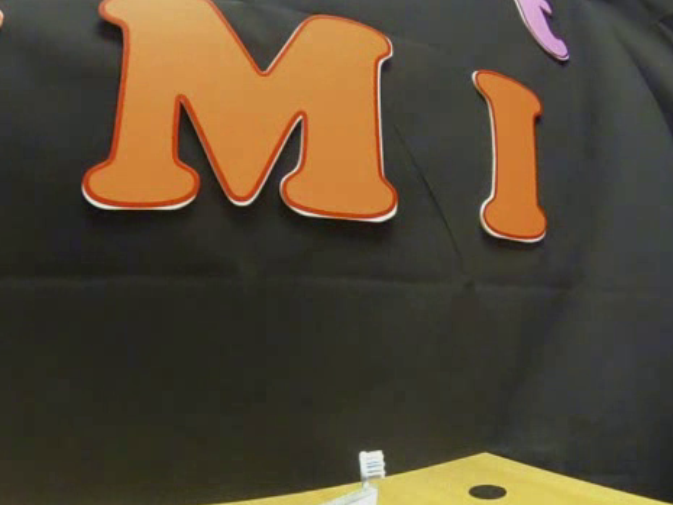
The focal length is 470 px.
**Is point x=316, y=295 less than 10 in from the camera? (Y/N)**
N.

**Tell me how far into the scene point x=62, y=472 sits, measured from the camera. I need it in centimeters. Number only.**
41.0

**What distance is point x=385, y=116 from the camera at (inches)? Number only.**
24.0

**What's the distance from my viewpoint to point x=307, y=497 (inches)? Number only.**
21.8

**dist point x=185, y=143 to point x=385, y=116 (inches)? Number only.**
10.8

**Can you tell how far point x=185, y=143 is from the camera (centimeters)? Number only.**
48.2

